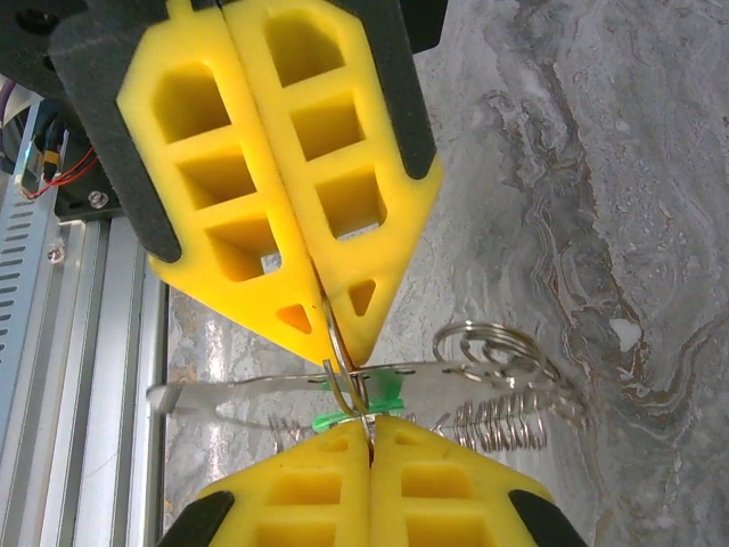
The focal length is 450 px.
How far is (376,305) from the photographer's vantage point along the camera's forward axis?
0.079 m

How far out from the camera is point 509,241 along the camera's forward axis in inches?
12.36

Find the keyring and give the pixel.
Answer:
[343,364]

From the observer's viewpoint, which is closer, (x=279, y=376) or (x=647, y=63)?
(x=279, y=376)

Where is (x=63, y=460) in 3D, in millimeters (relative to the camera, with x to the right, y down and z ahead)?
(-180, 111, 261)

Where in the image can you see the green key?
(330, 421)

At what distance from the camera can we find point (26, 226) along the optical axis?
13.35 inches

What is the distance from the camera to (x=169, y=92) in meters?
0.069

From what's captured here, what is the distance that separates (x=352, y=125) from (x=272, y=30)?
19 mm

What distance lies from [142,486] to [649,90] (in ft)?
1.563

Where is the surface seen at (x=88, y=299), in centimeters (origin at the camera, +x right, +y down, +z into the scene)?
(-19.5, 1.8, 30.9)

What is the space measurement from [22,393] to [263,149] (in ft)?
1.010

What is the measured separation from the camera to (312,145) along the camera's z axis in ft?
0.250

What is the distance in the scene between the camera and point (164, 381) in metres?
0.283

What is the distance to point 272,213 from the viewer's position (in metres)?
0.071

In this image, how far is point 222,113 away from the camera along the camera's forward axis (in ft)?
0.248

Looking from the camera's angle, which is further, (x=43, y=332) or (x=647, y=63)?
(x=647, y=63)

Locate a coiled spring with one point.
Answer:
(501, 416)

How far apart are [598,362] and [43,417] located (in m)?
0.345

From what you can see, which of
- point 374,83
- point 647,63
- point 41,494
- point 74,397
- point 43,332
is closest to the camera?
point 374,83
